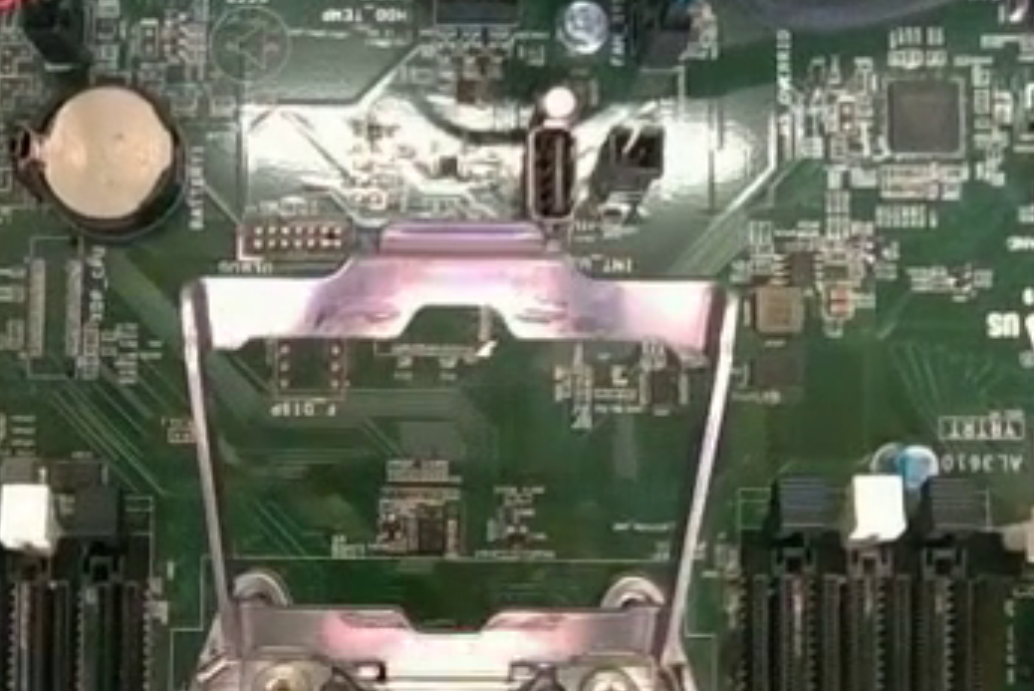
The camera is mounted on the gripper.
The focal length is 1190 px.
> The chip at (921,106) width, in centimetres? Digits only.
1.2
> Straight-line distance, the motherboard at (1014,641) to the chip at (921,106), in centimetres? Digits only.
8.0
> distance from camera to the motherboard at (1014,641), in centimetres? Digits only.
16.2
